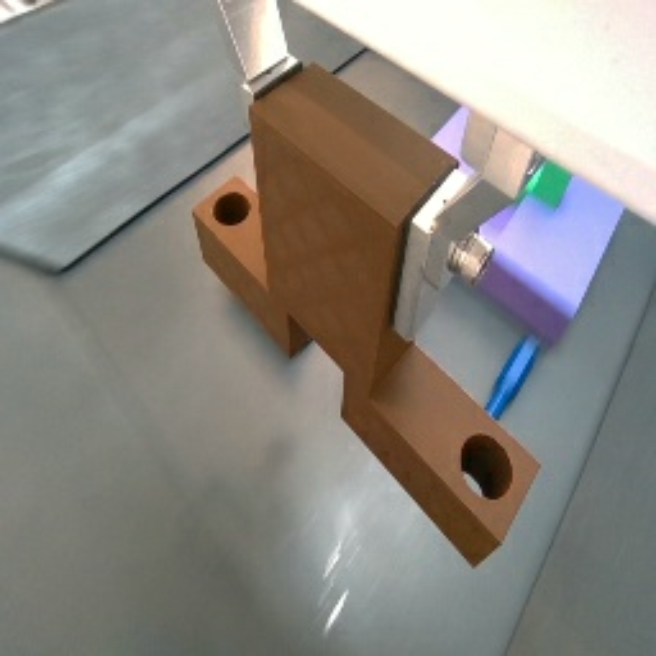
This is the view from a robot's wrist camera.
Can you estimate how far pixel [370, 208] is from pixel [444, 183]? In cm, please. 2.3
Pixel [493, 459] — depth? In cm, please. 15.6
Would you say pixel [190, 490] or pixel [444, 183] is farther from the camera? pixel [190, 490]
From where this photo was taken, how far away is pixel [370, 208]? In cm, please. 10.5
